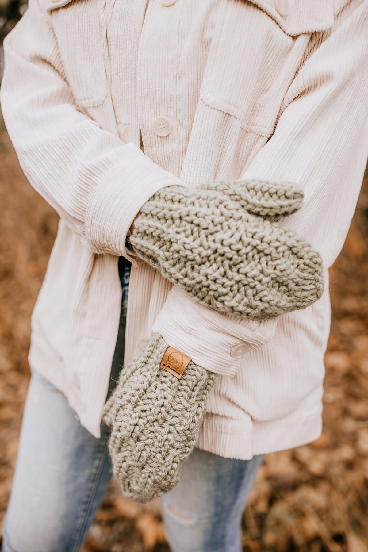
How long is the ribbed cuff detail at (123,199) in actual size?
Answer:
about 11.9 centimeters
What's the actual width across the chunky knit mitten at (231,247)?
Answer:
about 14.2 centimeters
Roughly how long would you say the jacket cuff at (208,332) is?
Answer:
about 12.2 centimeters
